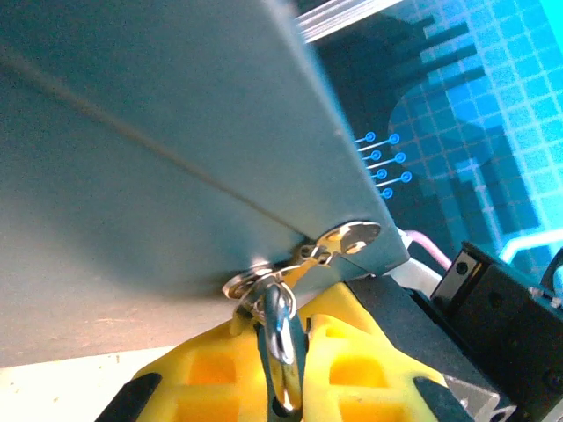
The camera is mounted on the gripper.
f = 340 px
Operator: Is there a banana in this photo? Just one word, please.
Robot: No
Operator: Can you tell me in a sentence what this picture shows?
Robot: It's a close-up of yellow gripper fingers by some shiny metal rings or fittings next to a large grey surface, with a blue grid-patterned surface and a black device off to the right.
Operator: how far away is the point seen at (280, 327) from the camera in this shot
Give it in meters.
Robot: 0.065m.
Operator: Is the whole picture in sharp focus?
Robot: No, it looks soft and somewhat blurry in places.
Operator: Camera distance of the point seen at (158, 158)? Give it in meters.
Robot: 0.038m.
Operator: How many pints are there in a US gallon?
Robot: There are 8 US pints in a US gallon.
